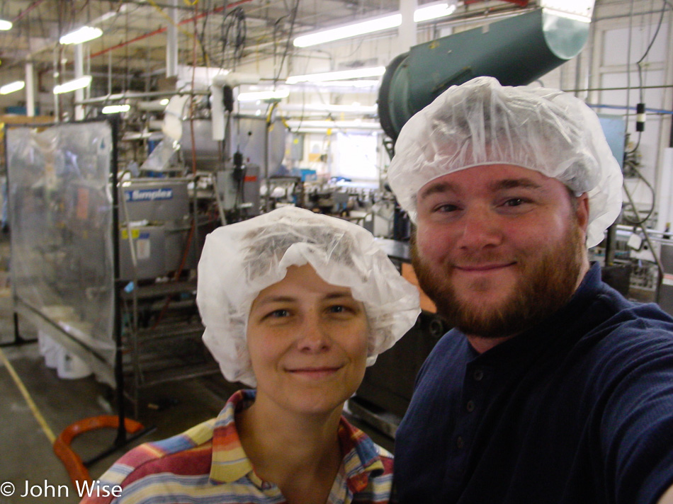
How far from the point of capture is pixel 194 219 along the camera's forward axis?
372cm

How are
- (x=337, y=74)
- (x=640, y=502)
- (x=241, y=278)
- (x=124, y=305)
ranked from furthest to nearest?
(x=337, y=74) > (x=124, y=305) > (x=241, y=278) > (x=640, y=502)

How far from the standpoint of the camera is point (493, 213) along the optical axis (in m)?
0.89

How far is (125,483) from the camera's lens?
85cm

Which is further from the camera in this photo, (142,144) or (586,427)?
(142,144)

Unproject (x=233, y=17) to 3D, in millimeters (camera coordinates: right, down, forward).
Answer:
(-1013, -2307, 5070)

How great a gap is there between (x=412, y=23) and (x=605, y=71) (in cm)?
433

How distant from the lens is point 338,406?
3.19 feet

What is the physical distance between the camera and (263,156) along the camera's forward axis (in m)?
5.42

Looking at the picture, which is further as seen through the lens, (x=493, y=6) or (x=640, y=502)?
(x=493, y=6)

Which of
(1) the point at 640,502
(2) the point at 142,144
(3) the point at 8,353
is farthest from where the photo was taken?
(2) the point at 142,144

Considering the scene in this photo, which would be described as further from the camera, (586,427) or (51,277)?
(51,277)

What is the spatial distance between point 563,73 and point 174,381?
19.1ft

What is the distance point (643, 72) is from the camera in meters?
5.96

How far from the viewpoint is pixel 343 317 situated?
95cm

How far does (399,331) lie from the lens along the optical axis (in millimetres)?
1146

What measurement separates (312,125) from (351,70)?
4.80 meters

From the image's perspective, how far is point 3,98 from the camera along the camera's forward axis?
13.9m

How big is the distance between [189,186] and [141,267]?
6.06ft

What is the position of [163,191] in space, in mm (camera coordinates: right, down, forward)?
(-1220, -427, 3637)

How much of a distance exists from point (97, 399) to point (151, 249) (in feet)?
3.84

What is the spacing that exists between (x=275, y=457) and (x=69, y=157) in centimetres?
308

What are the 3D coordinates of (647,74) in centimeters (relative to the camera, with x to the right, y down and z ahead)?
(355, -203, 590)
